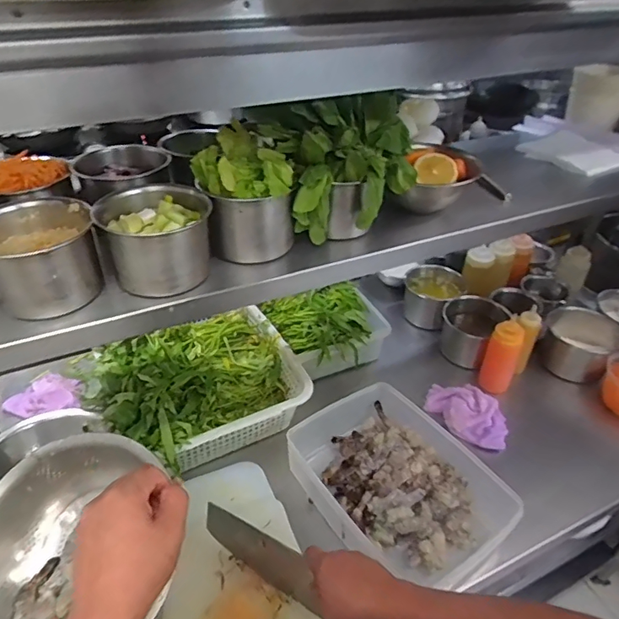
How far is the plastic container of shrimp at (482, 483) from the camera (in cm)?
82.9
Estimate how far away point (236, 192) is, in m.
0.531
